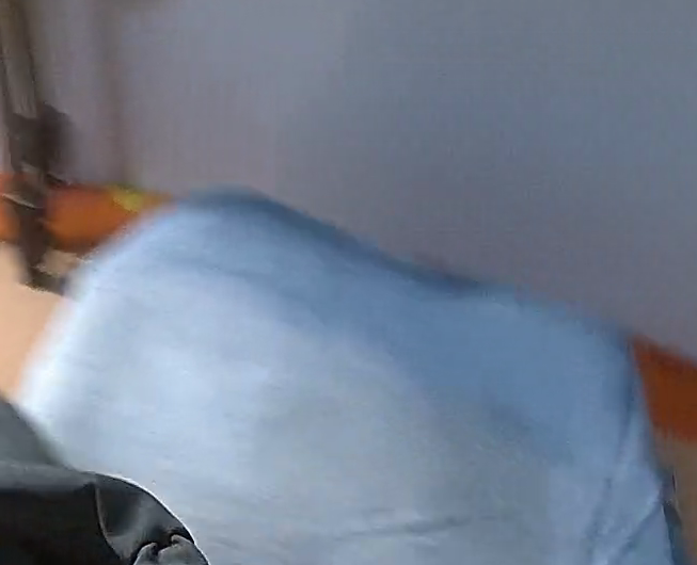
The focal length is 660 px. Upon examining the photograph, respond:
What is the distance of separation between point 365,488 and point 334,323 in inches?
3.02

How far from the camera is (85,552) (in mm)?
139

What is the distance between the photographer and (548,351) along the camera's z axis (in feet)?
0.885

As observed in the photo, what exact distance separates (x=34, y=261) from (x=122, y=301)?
10.1 centimetres

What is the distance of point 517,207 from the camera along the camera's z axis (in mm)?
347

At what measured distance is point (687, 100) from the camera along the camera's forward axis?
29.0 cm

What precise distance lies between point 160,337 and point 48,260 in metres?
0.133

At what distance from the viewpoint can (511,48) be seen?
299mm

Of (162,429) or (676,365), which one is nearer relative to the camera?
(162,429)

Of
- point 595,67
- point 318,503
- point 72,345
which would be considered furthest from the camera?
point 595,67

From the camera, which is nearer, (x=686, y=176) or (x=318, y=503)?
(x=318, y=503)

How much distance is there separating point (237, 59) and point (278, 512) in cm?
23.4

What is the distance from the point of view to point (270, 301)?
259 mm

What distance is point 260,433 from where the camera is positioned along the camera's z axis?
0.207 m

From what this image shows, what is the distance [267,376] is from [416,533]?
74 mm

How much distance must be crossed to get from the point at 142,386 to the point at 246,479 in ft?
0.165

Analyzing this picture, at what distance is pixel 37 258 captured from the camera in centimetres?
31.1

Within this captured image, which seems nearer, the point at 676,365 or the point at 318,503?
the point at 318,503

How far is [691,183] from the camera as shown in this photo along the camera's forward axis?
31.4 centimetres

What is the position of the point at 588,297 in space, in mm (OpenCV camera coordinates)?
(139, 2, 368)

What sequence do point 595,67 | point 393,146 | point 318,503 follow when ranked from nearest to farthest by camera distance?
point 318,503, point 595,67, point 393,146

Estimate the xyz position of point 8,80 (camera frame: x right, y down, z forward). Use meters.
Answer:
(-0.177, -0.122, 0.323)

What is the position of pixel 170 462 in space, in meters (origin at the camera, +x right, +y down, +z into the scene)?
(-0.054, 0.055, 0.192)
